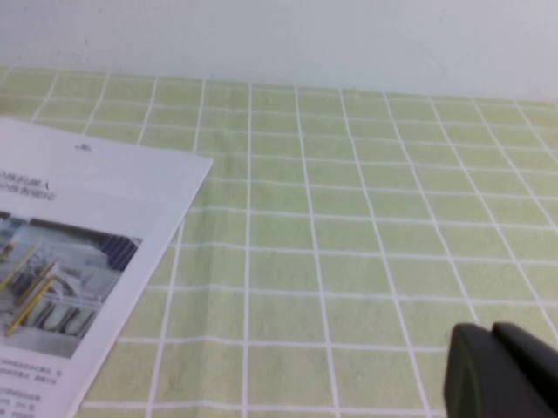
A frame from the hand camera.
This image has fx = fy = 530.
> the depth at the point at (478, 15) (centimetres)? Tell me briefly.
52.2 cm.
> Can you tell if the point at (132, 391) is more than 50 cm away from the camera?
nope
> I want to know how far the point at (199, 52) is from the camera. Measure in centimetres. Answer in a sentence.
I'd estimate 53.8 cm.
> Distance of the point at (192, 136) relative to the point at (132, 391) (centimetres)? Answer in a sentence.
I get 25.4 cm.
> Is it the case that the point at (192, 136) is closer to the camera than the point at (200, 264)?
nope
